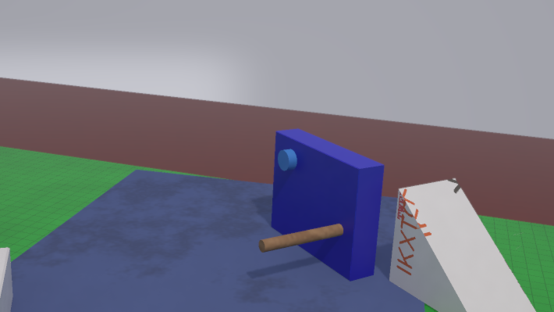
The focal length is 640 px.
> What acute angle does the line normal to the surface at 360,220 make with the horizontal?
around 0 deg
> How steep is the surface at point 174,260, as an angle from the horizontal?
around 0 deg
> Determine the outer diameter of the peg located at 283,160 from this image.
around 0.015 m
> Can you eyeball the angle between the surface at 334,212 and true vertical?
around 0 deg
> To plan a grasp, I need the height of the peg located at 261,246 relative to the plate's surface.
around 0.061 m
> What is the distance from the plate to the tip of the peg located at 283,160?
around 0.007 m
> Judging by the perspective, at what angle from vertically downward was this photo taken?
around 73 deg
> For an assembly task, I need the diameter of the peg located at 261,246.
around 0.008 m
